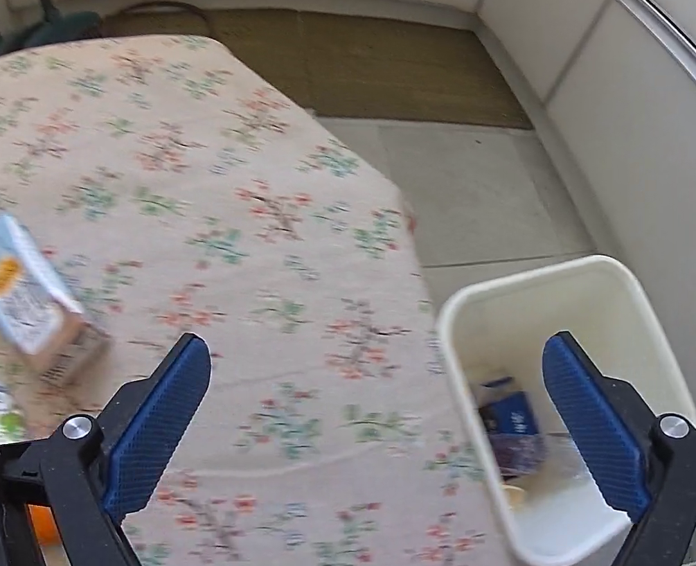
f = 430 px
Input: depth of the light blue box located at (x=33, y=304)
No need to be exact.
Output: Maybe 8 in.
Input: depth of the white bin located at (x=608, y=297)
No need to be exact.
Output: Maybe 14 in.
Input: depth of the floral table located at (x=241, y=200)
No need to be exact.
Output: Maybe 12 in.
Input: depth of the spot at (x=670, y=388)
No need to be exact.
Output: Maybe 12 in.
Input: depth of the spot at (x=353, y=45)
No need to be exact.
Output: Maybe 33 in.
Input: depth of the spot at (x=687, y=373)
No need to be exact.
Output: Maybe 19 in.
